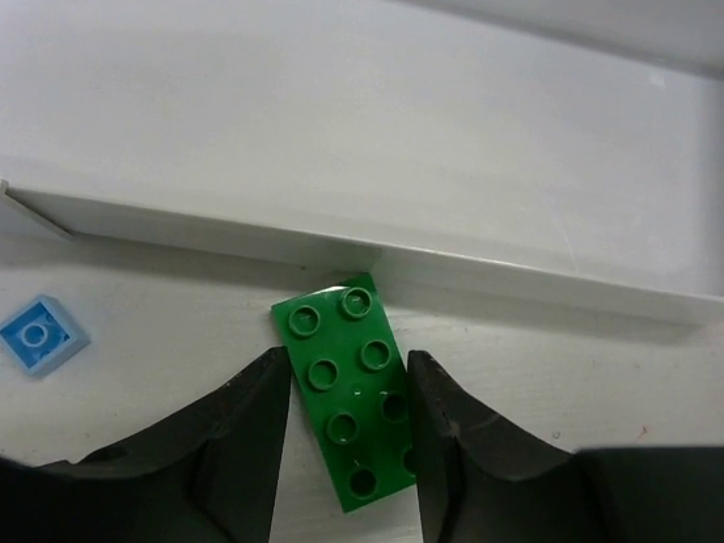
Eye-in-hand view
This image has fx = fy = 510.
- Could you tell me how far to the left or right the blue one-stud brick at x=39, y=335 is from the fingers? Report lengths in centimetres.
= left 8.8
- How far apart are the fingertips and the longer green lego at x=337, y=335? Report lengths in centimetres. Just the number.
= 0.9
